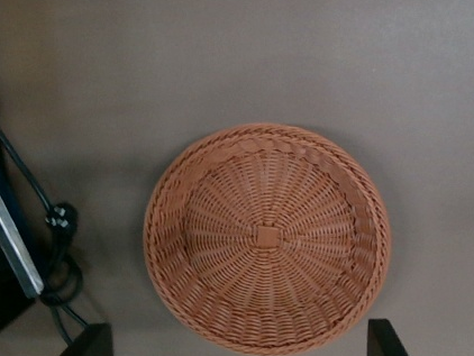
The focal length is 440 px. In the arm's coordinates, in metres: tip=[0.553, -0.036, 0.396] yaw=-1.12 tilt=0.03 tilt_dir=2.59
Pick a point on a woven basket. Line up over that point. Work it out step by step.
Woven basket: at (267, 238)
Spot straight below the gripper: (294, 165)
Offset right in the image ≈ -0.036 m
Offset up in the image ≈ -0.095 m
Image right, in the arm's axes = (cos(yaw), sin(yaw)) = (cos(-1.12), sin(-1.12)) = (0.436, -0.900)
Image up, in the arm's axes = (-sin(yaw), cos(yaw)) = (0.900, 0.436)
Move = offset right × image right + offset up × image up = -0.036 × (0.436, -0.900) + (-0.095) × (0.900, 0.436) = (-0.101, -0.009) m
Target = tip + move = (0.553, -0.036) + (-0.101, -0.009) = (0.452, -0.045) m
Distance to move = √((-0.101)² + (-0.009)²) = 0.101 m
Lined up before moving (within 0.02 m)? 0.101 ≥ 0.02, so no
